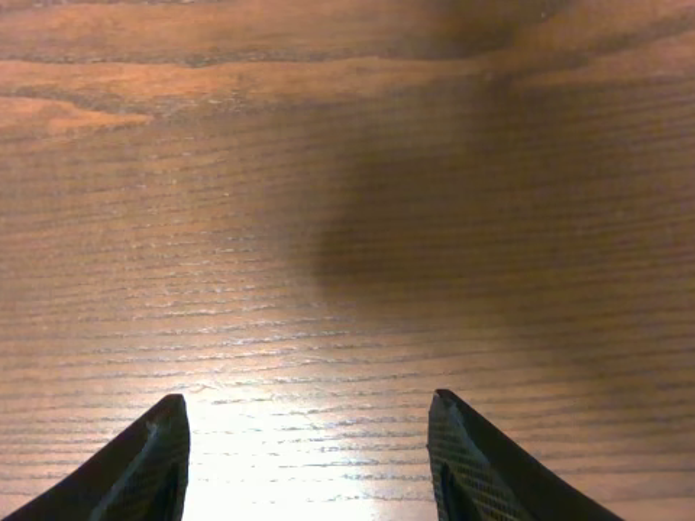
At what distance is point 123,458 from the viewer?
64 mm

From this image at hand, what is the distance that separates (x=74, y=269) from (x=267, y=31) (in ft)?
0.39

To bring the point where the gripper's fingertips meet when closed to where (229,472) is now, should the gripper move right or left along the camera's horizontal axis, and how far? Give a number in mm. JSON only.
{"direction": "left", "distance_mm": 35}

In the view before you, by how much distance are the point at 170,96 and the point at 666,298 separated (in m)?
0.20

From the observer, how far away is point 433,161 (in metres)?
0.18

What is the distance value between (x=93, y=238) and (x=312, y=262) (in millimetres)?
85

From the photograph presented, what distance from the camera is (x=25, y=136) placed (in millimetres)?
174

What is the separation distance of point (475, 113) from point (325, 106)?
5.6 centimetres

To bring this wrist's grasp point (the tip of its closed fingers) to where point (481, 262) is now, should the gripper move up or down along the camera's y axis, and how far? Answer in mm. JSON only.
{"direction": "up", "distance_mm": 34}

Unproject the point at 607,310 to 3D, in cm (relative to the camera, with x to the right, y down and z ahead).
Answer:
(9.2, 1.8, 17.6)

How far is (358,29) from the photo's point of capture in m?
0.18

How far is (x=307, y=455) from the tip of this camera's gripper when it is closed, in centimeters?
8.4

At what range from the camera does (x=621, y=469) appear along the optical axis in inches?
6.78

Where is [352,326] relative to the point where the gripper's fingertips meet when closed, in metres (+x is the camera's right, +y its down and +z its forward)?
(0.010, -0.010, 0.078)

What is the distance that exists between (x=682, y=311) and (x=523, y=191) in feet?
0.23

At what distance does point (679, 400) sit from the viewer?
174 mm

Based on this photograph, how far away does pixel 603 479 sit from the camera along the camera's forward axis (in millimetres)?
172

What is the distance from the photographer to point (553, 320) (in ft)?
0.57

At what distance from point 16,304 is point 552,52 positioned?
225 mm

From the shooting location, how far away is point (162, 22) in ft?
0.58

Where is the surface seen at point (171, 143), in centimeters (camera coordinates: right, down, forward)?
(-6.8, -4.5, 17.5)

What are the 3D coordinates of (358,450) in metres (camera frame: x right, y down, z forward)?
(0.004, 0.069, 0.170)
